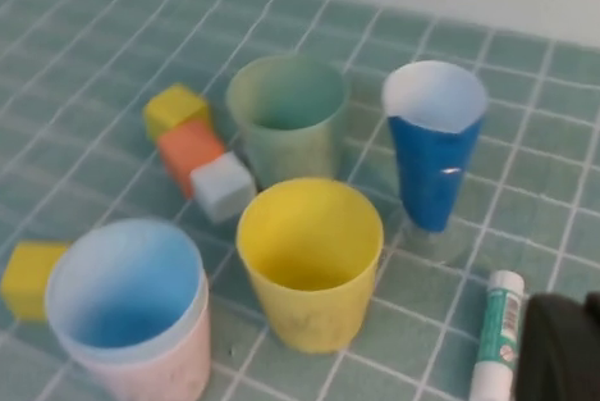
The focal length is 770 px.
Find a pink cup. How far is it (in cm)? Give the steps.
Location: (168, 372)
Edges: (47, 319), (210, 319)
Span in the image = 210 - 47 = 163 px
True span: about 8.1 cm
Depth = focal length * true span / span in the image = 770 * 8.1 / 163 = 38.3 cm
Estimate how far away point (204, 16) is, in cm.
71.4
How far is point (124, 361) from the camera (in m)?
0.366
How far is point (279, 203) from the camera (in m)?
0.449
